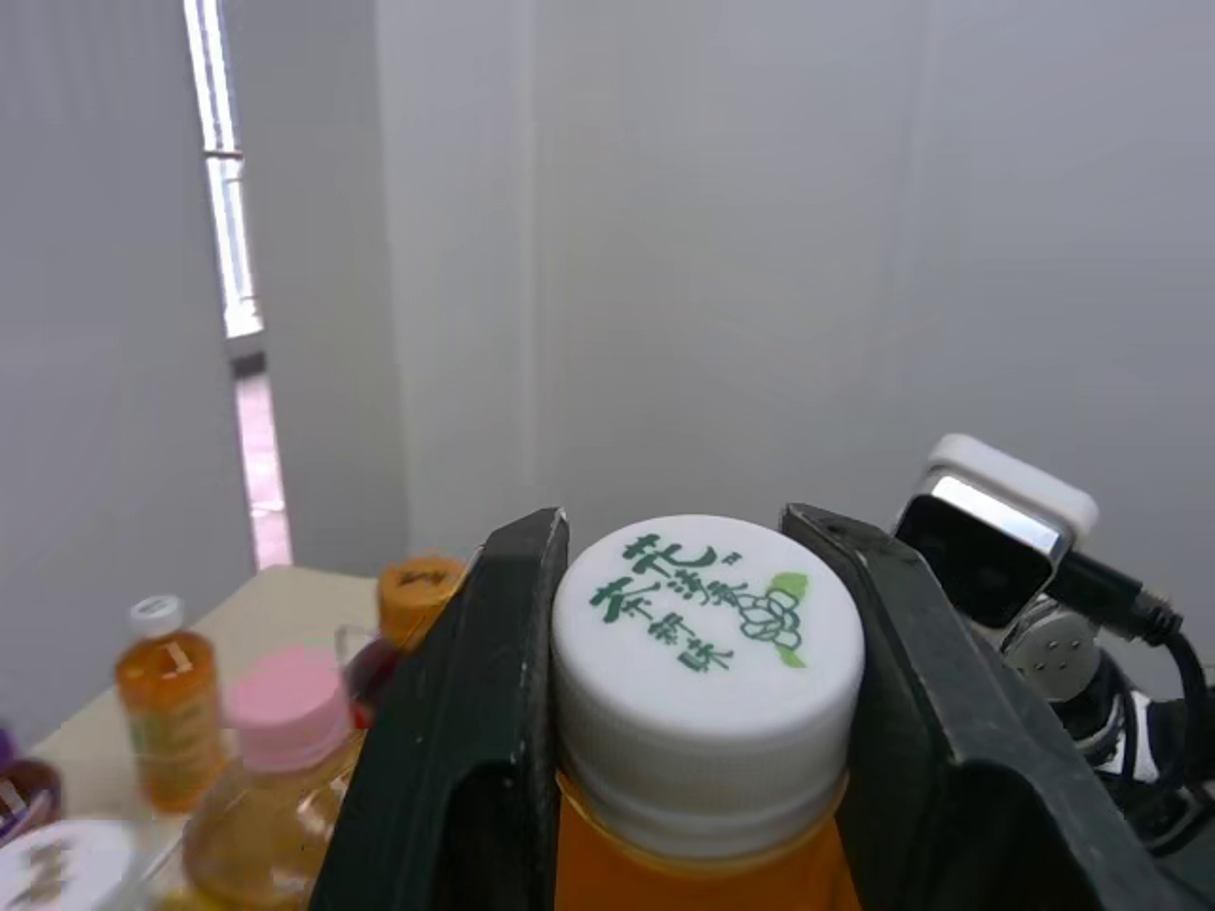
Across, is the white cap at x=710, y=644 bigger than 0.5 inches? yes
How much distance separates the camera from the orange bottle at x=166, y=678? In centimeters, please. about 48.3 centimeters
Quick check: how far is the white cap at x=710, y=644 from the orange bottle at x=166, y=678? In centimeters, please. about 52.6 centimeters
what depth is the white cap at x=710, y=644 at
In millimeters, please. about 71 millimeters
